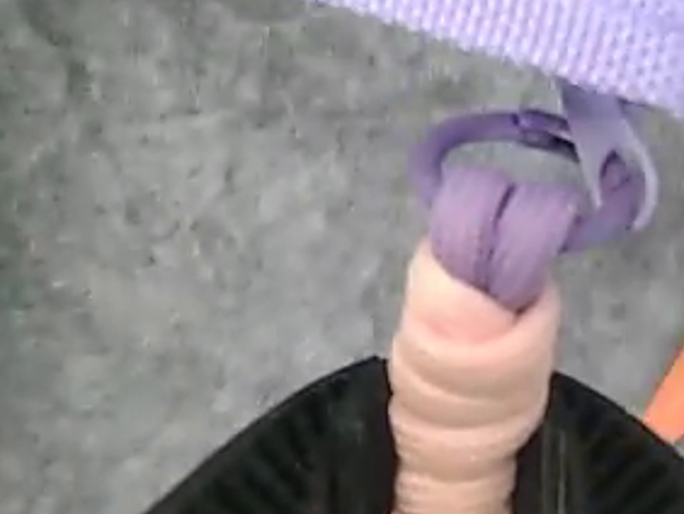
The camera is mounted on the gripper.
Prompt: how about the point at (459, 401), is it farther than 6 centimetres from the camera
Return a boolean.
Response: True

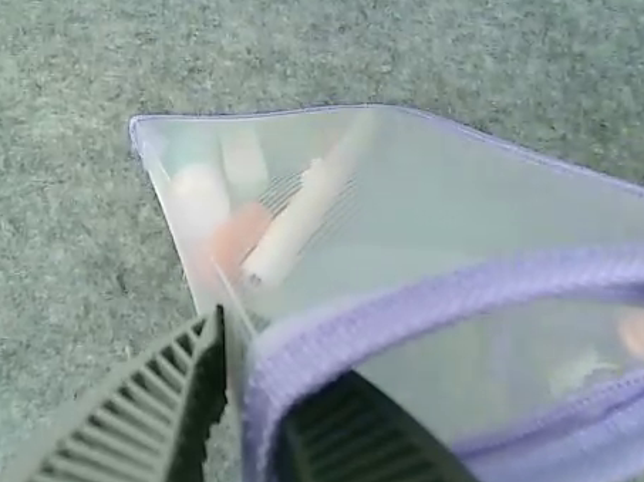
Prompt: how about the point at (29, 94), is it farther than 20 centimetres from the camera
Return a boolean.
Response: True

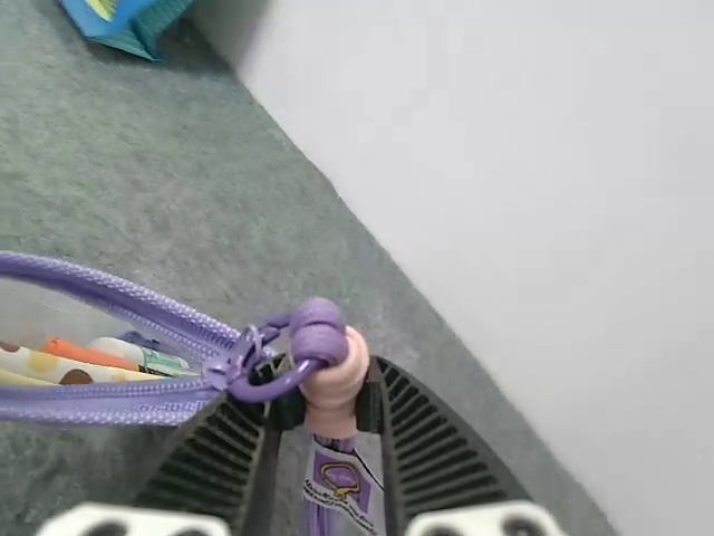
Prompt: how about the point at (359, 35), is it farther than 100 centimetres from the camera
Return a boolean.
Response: False

